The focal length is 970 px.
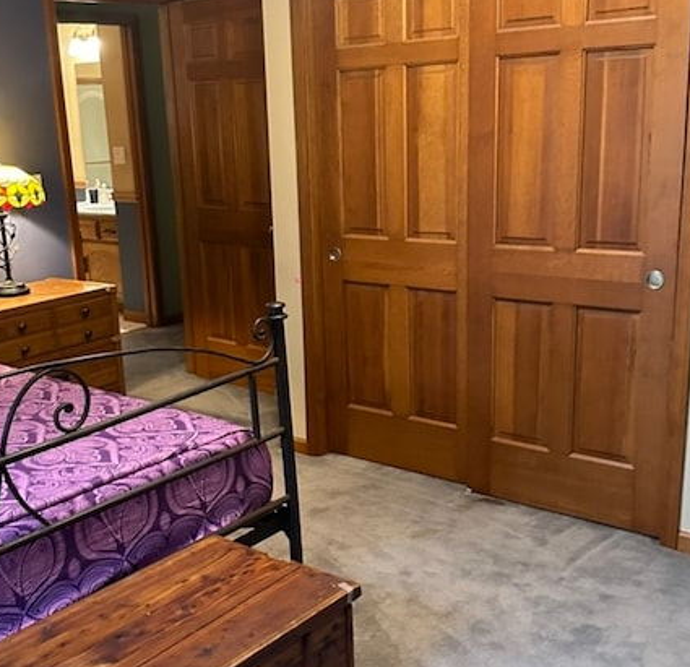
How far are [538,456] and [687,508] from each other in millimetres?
548

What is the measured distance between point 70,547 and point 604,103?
2143 mm

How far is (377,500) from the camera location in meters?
3.72

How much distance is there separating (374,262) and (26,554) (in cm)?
207

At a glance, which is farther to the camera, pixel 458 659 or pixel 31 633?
pixel 458 659

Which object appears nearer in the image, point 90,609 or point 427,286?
point 90,609

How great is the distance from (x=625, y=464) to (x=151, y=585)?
1.86 metres

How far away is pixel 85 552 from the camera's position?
225 cm

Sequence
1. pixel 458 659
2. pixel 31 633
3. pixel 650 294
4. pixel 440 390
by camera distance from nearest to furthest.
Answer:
pixel 31 633 < pixel 458 659 < pixel 650 294 < pixel 440 390

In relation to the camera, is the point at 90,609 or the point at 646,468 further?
the point at 646,468

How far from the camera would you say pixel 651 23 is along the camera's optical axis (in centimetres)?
303

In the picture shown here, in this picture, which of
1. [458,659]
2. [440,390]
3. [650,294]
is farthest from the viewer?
[440,390]

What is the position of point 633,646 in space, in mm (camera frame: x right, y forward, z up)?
(803, 2722, -873)

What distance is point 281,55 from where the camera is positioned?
3885 millimetres

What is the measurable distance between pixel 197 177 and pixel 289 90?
1.34m

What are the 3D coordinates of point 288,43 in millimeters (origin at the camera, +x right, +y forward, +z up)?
(-226, 3852, 1145)

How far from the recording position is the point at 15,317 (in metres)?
3.96

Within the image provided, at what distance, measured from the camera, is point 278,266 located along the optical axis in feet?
13.5

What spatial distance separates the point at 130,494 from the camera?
2292 millimetres

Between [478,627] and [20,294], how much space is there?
2.50 metres

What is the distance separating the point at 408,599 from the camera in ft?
9.77

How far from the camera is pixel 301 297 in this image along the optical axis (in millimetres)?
4062

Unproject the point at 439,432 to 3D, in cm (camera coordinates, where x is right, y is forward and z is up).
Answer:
(37, 385, -39)
